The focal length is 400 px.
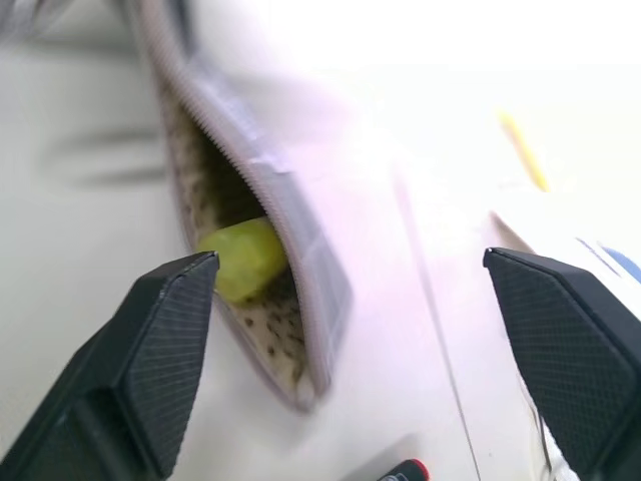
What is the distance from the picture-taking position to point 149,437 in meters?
0.062

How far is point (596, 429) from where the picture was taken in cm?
6.3

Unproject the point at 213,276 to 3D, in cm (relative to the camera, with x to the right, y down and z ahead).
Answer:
(-2.5, 0.9, 9.8)

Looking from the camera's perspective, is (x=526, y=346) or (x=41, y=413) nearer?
(x=41, y=413)

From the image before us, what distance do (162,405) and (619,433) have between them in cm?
7.3

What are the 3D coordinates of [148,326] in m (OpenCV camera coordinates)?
(-0.027, 0.014, 0.064)

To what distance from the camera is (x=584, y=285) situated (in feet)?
0.232

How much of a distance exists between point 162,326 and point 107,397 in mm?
15

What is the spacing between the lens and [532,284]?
0.080 meters

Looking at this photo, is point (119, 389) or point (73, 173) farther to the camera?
point (73, 173)

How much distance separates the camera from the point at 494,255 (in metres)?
0.098

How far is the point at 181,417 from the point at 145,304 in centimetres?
2.4

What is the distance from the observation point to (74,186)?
0.166m

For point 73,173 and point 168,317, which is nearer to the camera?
point 168,317

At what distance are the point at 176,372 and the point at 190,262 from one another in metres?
0.026

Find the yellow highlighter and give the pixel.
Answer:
[240,259]

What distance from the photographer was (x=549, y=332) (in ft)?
0.243

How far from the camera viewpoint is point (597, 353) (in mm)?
62
